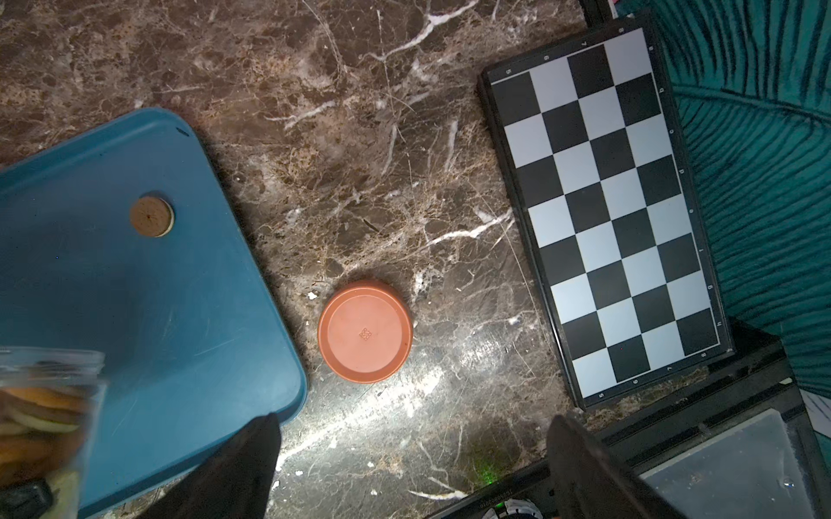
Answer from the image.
(1) I need the approach-axis distance from the fingertips to the brown lid at <365, 327>.
A. 6 cm
B. 3 cm
C. 14 cm
D. 30 cm
Solution: C
(2) need to line up on the chessboard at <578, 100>, how much each way
A. 13 cm to the left, 10 cm down
B. 13 cm to the right, 10 cm down
C. 13 cm to the left, 10 cm up
D. 13 cm to the right, 10 cm up
Solution: D
(3) sideways offset the brown lid at <365, 327> vs gripper
A. 4 cm to the left
B. 4 cm to the right
Solution: A
